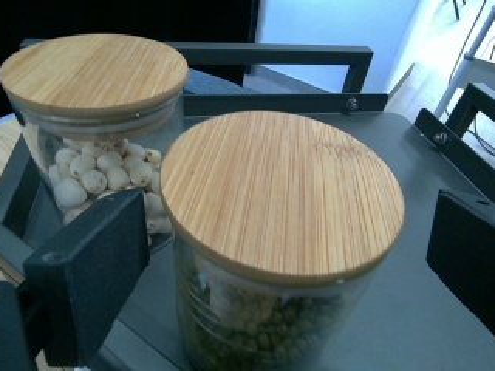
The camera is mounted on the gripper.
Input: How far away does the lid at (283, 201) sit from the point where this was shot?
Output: 8.5 centimeters
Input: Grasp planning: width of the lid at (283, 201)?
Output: 6.3 centimeters
